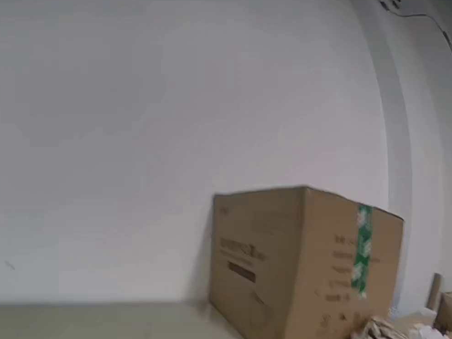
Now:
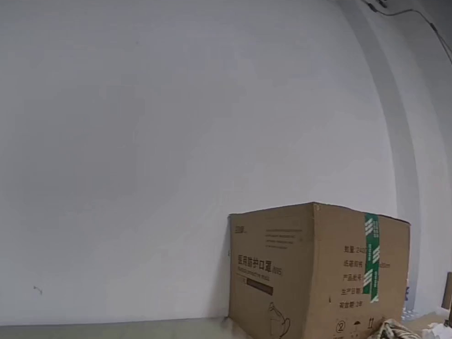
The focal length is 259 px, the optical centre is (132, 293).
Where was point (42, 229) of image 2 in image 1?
[16, 203]
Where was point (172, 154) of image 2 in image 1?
[157, 129]
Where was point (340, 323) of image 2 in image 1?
[324, 317]
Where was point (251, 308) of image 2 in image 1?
[232, 294]
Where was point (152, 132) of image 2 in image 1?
[137, 105]
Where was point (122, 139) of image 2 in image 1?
[105, 112]
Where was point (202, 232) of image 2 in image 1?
[184, 212]
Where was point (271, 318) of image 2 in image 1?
[252, 306]
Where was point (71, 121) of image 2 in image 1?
[52, 91]
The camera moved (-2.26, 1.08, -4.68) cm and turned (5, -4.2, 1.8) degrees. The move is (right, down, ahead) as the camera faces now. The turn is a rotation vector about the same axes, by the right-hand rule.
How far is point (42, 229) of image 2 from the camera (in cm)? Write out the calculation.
Same point in image 1: (16, 203)
Lens distortion: too large to triangulate
Depth by eye: about 112.6 cm
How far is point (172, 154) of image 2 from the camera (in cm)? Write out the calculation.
Same point in image 1: (157, 129)
Lens distortion: too large to triangulate
Depth by eye: about 105.6 cm
